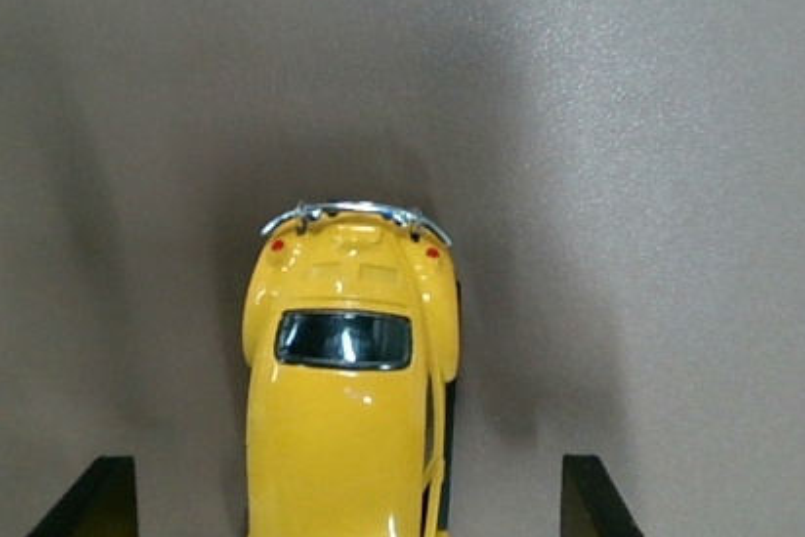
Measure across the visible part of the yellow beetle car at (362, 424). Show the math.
Real size ≈ 4.0 cm
Opposite edges: (247, 423), (450, 426)
Apparent size = sqrt((450 - 247)^2 + (426 - 423)^2) = 203 px
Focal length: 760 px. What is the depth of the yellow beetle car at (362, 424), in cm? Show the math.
Distance = focal length * real size / apparent size = 760 * 4.0 / 203 = 15.0 cm
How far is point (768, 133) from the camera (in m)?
0.17
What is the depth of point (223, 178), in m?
0.17
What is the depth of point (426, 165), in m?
0.17
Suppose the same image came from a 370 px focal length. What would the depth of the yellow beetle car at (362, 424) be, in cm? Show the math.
Distance = focal length * real size / apparent size = 370 * 4.0 / 203 = 7.3 cm
